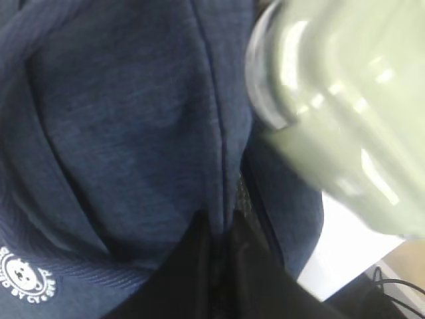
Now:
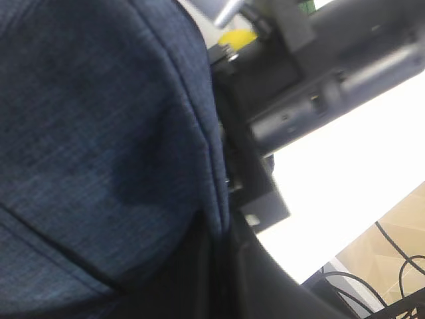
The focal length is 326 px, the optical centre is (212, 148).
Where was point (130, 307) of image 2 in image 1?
on the gripper
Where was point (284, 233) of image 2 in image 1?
[333, 226]
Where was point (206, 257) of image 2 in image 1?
on the gripper
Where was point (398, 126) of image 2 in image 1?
out of view
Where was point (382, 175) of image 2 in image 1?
out of view
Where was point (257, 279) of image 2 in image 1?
on the gripper
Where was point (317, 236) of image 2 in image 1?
[366, 231]
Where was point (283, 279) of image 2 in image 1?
on the gripper
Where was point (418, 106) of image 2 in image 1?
out of view
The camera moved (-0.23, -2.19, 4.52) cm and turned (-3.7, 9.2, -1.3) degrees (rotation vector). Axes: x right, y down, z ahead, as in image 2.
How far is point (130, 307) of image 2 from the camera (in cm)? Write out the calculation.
Match in image 1: it moves with the camera, so can't triangulate
Depth ≈ 6.4 cm
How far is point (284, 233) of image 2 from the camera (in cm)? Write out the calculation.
Match in image 1: (333, 226)
Lens distortion: small
Without the rotation = (333, 226) rotated by (3.7, -9.2, 1.3) degrees = (274, 203)
Parallax in y = 203 - 233 = -30 px
Pixels from centre = 203 - 148 = 55 px
Depth = (focal length * move down - pixels from centre * move ahead) / parallax = (326 * (-2.19) - 55 * 4.52) / (-30) = (-713.94 - 248.6) / (-30) = -962.54 / (-30) = 32.1 cm
